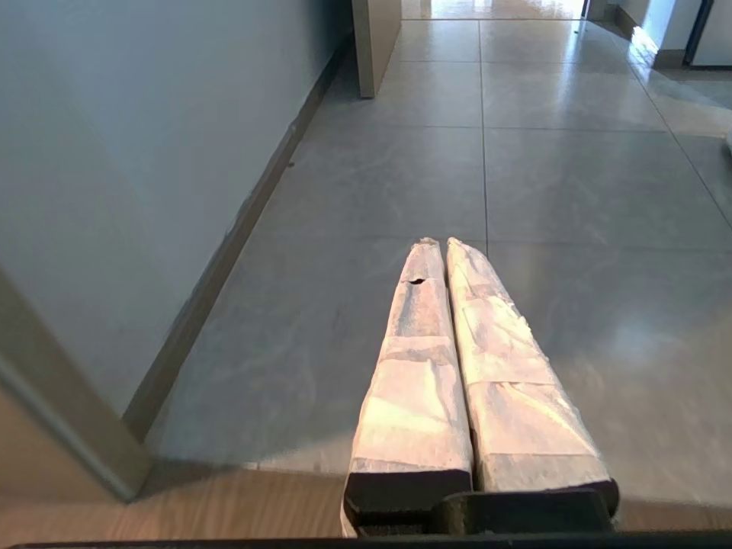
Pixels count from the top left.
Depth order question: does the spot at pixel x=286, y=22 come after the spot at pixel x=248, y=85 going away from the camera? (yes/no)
Yes.

